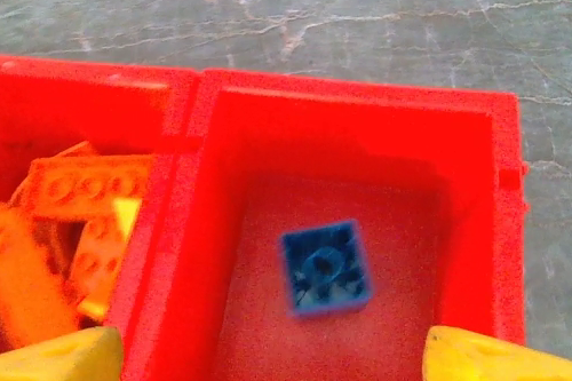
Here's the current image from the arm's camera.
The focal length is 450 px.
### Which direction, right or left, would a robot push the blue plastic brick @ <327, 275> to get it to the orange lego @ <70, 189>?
left

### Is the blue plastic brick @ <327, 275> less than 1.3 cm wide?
no

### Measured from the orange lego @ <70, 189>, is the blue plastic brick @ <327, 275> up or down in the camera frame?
down

